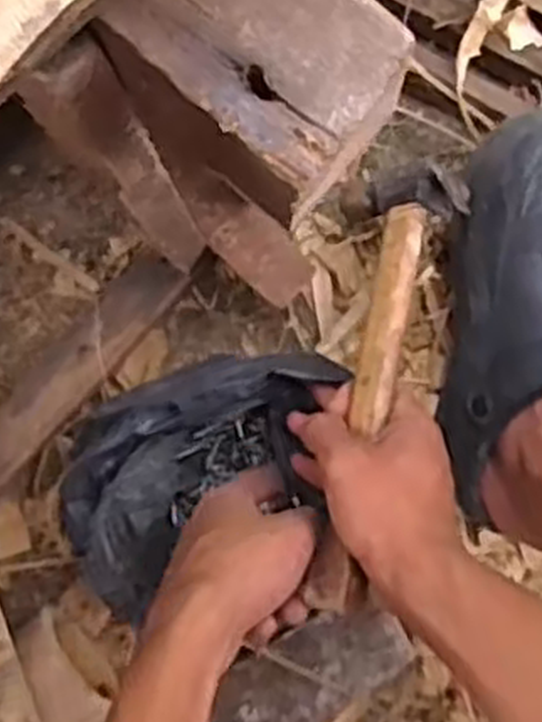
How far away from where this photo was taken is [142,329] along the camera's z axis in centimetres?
65.4

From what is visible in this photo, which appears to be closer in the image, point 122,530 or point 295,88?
point 295,88

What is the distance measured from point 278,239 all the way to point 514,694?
272 millimetres

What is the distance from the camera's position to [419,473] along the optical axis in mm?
508

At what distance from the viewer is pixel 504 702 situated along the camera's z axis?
430mm

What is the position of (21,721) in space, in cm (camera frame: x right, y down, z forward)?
(-13.9, 19.7, 59.6)

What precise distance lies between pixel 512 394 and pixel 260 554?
18.5 cm

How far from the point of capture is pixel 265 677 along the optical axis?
0.665 metres

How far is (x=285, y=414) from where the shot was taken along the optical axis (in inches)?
24.12

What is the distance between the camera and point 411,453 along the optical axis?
515 mm

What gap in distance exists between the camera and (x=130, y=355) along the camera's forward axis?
0.669 metres

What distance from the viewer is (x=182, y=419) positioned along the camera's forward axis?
1.967 feet

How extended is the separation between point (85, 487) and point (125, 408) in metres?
0.052

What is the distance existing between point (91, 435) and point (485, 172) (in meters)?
0.283

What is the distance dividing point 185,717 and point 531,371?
10.79 inches

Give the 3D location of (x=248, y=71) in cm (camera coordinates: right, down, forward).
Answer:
(-0.4, -5.7, 19.4)

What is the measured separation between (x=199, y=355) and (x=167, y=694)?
27.5cm

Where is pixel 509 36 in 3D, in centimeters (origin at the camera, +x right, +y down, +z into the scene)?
(16.0, -21.7, 65.3)

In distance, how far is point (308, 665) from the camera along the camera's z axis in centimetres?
66.9
